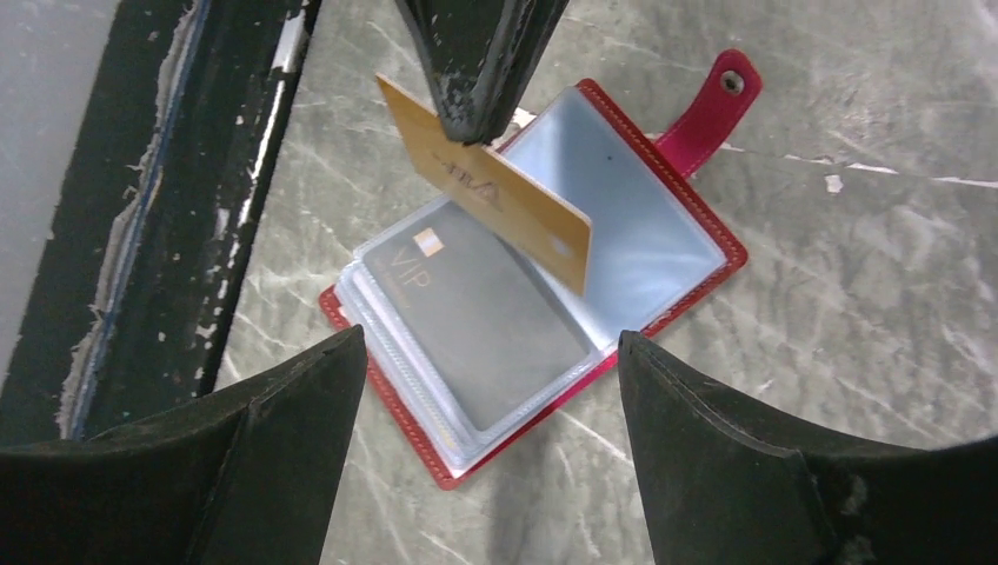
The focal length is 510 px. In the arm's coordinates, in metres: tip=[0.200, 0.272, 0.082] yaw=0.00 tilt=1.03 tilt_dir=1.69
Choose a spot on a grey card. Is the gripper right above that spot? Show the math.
Grey card: at (477, 312)
Where the gripper would land: (518, 347)
Offset right in the image ≈ -0.016 m
Offset up in the image ≈ 0.014 m
Image right, in the arm's axes = (cos(yaw), sin(yaw)) = (cos(0.00), sin(0.00)) = (1.000, 0.000)
Image up, in the arm's axes = (-sin(yaw), cos(yaw)) = (0.000, 1.000)
Move = offset right · image right + offset up · image up = -0.016 · (1.000, 0.000) + 0.014 · (0.000, 1.000) = (-0.016, 0.014) m
Target = tip + move = (0.200, 0.272) + (-0.016, 0.014) = (0.184, 0.286) m
Distance to move = √((-0.016)² + 0.014²) = 0.021 m
Lined up (within 0.02 m)? 0.021 ≥ 0.02, so no
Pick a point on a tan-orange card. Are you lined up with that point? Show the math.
Tan-orange card: at (494, 194)
Where the gripper would land: (518, 347)
Offset right in the image ≈ 0.001 m
Offset up in the image ≈ 0.046 m
Image right, in the arm's axes = (cos(yaw), sin(yaw)) = (cos(0.00), sin(0.00)) = (1.000, 0.000)
Image up, in the arm's axes = (-sin(yaw), cos(yaw)) = (0.000, 1.000)
Move = offset right · image right + offset up · image up = 0.001 · (1.000, 0.000) + 0.046 · (0.000, 1.000) = (0.001, 0.046) m
Target = tip + move = (0.200, 0.272) + (0.001, 0.046) = (0.201, 0.318) m
Distance to move = √(0.001² + 0.046²) = 0.046 m
Lined up (within 0.02 m)? 0.046 ≥ 0.02, so no
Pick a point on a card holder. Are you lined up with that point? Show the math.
Card holder: at (659, 236)
Where the gripper would land: (518, 347)
Offset right in the image ≈ 0.055 m
Offset up in the image ≈ 0.043 m
Image right, in the arm's axes = (cos(yaw), sin(yaw)) = (cos(0.00), sin(0.00)) = (1.000, 0.000)
Image up, in the arm's axes = (-sin(yaw), cos(yaw)) = (0.000, 1.000)
Move = offset right · image right + offset up · image up = 0.055 · (1.000, 0.000) + 0.043 · (0.000, 1.000) = (0.055, 0.043) m
Target = tip + move = (0.200, 0.272) + (0.055, 0.043) = (0.255, 0.315) m
Distance to move = √(0.055² + 0.043²) = 0.070 m
Lined up (within 0.02 m)? 0.070 ≥ 0.02, so no
